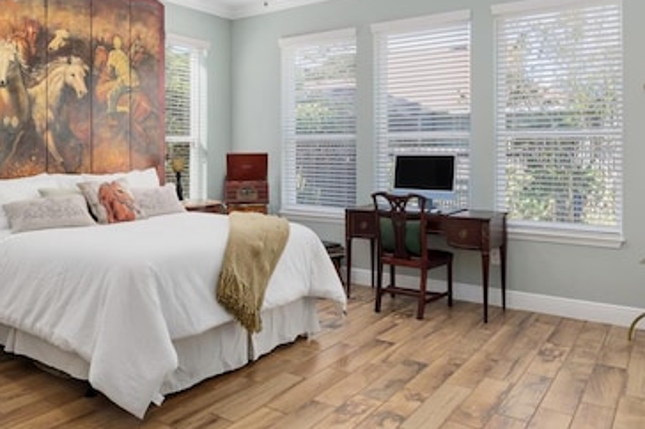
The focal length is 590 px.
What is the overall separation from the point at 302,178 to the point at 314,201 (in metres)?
0.27

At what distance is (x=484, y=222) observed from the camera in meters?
4.38

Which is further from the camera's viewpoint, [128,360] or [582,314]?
[582,314]

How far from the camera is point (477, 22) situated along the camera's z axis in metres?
4.76

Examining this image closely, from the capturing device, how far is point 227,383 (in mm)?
3237

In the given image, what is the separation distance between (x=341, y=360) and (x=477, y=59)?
2.69m

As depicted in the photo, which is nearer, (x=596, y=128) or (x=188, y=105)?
(x=596, y=128)

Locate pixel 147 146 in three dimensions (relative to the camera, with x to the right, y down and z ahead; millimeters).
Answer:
(-1616, -632, 5269)

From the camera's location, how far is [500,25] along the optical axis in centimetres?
471

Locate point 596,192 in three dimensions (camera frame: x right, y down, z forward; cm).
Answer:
(199, -18, 448)

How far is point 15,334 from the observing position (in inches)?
133

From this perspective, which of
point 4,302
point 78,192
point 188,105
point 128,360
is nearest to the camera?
point 128,360

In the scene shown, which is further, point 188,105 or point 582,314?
point 188,105

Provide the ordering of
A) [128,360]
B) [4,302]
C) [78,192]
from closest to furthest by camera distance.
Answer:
[128,360] < [4,302] < [78,192]

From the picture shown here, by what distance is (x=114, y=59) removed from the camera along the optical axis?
489 cm

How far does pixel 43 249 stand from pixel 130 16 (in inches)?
106

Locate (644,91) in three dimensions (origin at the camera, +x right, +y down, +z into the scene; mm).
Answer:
(2223, -869, 4199)

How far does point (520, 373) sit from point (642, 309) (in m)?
1.41

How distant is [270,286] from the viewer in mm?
3538

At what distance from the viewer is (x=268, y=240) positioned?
11.7ft

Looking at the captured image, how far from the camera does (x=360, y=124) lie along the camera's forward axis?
549 centimetres

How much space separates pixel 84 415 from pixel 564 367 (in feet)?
8.66

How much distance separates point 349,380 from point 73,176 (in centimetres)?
263
